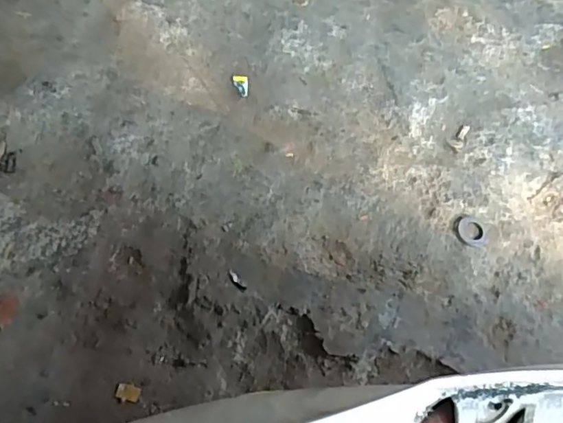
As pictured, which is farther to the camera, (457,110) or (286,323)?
(457,110)

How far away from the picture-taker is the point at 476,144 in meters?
0.861

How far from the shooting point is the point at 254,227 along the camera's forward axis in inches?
29.30

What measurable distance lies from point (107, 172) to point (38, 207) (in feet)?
0.339

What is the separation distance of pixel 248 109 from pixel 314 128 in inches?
4.34

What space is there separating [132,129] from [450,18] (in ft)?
1.988

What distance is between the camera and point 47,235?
723 millimetres

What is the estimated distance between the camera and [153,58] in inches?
36.05

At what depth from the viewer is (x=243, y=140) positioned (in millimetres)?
834

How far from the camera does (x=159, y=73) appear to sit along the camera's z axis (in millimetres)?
900

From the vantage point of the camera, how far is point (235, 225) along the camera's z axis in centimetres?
74.5

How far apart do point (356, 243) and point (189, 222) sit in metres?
0.230

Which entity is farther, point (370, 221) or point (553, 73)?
point (553, 73)

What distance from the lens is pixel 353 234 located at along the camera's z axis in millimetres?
765

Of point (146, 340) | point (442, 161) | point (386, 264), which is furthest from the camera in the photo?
point (442, 161)

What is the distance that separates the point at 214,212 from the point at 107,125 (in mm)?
229

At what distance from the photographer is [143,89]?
880mm

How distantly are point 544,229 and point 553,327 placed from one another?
6.12 inches

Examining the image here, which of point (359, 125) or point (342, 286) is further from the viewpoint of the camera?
point (359, 125)

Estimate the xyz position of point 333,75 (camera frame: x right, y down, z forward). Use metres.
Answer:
(0.087, -0.227, 0.920)

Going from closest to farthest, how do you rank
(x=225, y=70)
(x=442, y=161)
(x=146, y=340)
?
(x=146, y=340), (x=442, y=161), (x=225, y=70)

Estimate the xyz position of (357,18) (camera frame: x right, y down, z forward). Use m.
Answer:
(0.136, -0.346, 0.988)

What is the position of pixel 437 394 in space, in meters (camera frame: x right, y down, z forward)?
(0.042, 0.050, 0.150)
